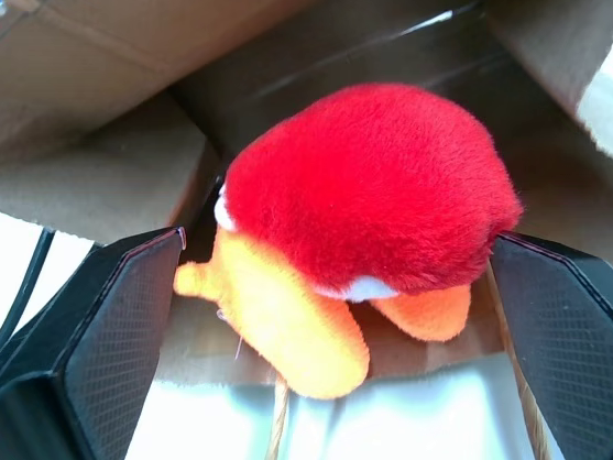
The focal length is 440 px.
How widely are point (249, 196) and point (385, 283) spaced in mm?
47

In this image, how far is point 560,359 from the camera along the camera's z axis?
0.07 metres

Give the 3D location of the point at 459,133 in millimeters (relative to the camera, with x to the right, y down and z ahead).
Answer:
(35, -22, 99)

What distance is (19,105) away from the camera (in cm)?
11.1

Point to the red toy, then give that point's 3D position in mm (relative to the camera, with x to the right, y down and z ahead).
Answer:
[371,183], at (15, -11, 99)

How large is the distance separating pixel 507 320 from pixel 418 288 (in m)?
0.02

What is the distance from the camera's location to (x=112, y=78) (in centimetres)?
11.8

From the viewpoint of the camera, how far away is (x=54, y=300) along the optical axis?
0.07m

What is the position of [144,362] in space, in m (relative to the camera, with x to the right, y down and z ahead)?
(-0.029, 0.024, 0.078)

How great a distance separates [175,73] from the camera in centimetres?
12.7

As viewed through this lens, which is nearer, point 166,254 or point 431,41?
point 166,254

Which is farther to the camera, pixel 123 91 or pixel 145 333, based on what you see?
pixel 123 91

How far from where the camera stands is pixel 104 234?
0.15 m

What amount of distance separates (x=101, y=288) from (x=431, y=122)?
0.254ft

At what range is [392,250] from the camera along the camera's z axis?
9.6 cm

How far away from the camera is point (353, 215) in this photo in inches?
3.93

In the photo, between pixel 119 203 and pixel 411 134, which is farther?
pixel 119 203

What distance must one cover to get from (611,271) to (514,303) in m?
0.02
